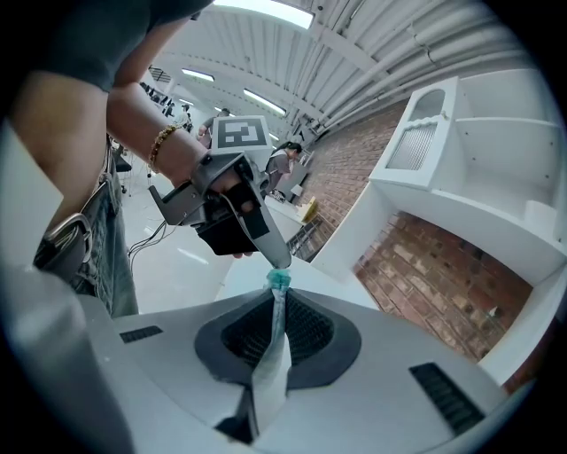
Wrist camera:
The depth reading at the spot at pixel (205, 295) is 91 cm.
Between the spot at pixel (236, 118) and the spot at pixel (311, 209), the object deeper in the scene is the spot at pixel (311, 209).
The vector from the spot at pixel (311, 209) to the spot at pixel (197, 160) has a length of 154 cm.
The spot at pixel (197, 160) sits 11 cm from the camera.
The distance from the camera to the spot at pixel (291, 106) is 280 cm.
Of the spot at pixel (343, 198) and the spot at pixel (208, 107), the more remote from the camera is the spot at pixel (208, 107).
